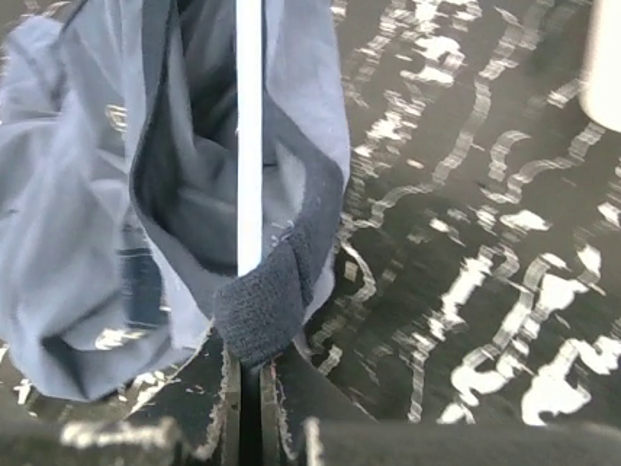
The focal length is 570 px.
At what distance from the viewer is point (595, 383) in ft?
1.089

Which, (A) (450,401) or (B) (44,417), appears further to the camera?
(B) (44,417)

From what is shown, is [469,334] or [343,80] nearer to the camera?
[469,334]

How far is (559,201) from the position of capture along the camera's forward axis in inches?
14.88

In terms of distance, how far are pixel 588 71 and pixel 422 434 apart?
43.9cm

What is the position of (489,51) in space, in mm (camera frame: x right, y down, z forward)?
(130, -132, 430)

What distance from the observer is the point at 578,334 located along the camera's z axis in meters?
0.343

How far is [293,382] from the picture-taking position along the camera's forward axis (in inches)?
3.76

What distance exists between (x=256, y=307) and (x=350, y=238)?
28.2 centimetres

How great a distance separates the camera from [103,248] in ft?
1.086

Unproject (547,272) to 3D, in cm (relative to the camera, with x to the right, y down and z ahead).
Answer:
(14.4, 2.4, 36.0)

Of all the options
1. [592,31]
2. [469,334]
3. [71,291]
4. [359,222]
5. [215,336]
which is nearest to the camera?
[215,336]

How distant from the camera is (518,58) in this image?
0.424 m

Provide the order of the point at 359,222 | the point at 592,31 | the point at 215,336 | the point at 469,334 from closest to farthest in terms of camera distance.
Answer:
1. the point at 215,336
2. the point at 469,334
3. the point at 359,222
4. the point at 592,31

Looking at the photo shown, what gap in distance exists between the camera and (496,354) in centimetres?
34.4

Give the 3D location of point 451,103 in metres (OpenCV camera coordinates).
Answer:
(0.100, -0.092, 0.417)

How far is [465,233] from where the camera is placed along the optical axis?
0.377 meters

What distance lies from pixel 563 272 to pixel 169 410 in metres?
0.328

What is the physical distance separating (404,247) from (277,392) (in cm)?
29.2

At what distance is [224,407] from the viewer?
0.087 meters

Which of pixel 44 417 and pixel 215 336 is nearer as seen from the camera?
pixel 215 336

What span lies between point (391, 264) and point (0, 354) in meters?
0.281

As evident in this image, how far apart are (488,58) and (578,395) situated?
0.787ft
